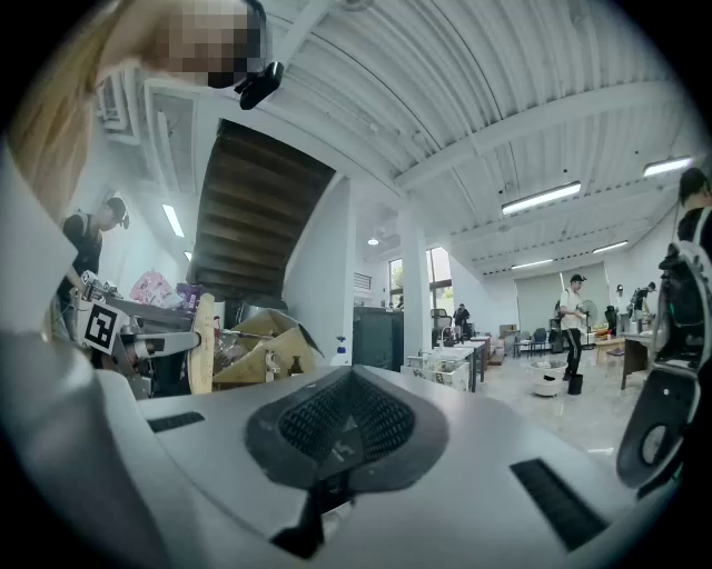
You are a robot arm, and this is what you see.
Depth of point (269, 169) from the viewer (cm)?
155 cm
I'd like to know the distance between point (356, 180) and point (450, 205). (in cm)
161 cm
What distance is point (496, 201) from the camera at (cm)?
200 cm
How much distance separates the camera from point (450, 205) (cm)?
233 cm
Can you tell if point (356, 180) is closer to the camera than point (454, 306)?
Yes
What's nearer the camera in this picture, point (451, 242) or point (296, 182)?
Point (296, 182)
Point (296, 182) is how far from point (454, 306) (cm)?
677 cm
